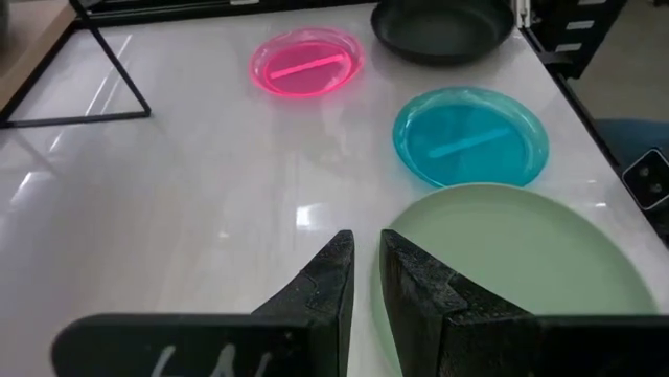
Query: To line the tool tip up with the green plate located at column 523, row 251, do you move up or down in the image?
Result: Down
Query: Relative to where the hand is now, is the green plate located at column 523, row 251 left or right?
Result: Right
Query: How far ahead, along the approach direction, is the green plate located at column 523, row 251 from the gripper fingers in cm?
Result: Around 15.5 cm
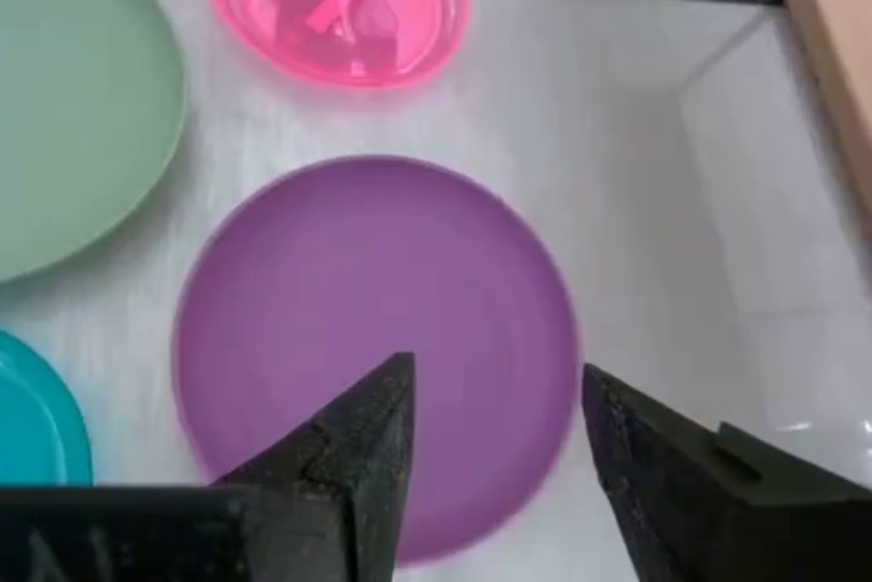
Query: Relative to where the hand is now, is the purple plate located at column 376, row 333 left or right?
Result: Left
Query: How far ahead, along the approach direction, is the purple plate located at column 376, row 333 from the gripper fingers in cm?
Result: Around 15.6 cm
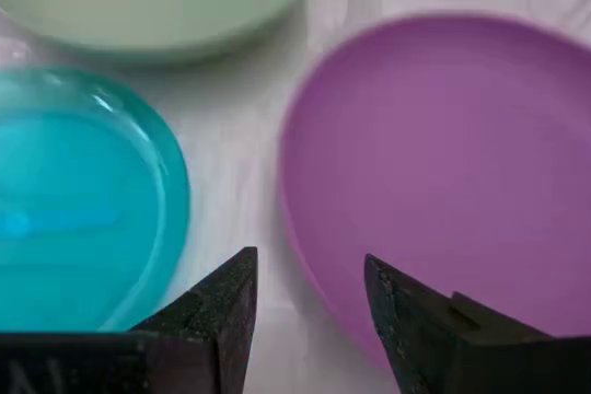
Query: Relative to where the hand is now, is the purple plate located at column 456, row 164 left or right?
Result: Right
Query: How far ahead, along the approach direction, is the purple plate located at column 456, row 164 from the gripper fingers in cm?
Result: Around 7.6 cm
